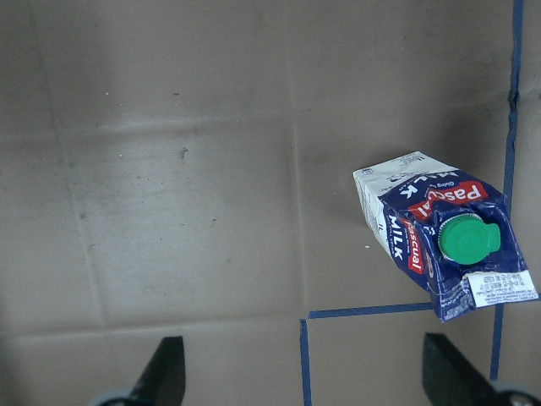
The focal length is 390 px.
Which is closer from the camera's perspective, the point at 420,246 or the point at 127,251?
the point at 420,246

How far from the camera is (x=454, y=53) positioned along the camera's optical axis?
0.396 m

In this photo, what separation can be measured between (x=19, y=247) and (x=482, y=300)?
1.558 feet

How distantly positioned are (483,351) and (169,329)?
39.1 centimetres

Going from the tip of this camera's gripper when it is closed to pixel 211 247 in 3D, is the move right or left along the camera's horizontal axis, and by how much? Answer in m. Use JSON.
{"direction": "left", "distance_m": 0.081}

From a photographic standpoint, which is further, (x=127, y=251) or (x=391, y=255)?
(x=127, y=251)

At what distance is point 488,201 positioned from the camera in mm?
255

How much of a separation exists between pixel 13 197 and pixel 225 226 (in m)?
0.240

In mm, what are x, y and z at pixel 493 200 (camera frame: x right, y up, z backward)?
(143, 2, -253)

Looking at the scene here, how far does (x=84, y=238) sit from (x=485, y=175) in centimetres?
45.6

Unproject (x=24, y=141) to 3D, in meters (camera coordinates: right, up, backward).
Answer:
(-0.267, 0.068, -0.422)

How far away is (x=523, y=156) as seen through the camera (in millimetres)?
423

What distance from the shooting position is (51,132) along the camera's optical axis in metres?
0.419

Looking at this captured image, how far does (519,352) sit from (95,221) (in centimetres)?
53.8

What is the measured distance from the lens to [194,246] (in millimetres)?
452

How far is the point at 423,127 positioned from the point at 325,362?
0.305 meters

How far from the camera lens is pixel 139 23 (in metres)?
0.391

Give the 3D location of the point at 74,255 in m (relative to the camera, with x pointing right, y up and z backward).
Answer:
(-0.229, -0.060, -0.456)

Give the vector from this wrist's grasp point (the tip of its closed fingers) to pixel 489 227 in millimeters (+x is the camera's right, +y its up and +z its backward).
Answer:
(126, 43, -89)

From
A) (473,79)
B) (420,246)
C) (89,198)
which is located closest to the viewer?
(420,246)

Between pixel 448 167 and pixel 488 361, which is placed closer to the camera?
pixel 448 167

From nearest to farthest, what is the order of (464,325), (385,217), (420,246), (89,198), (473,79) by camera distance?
1. (420,246)
2. (385,217)
3. (473,79)
4. (89,198)
5. (464,325)

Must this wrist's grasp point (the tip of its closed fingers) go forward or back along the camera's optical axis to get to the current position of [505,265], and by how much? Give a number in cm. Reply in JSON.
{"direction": "forward", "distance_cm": 9.4}

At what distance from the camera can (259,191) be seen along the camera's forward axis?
1.426 feet

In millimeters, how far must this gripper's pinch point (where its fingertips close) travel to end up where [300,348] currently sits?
349

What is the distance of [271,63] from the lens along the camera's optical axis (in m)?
0.400

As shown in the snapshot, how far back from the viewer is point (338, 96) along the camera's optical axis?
408mm
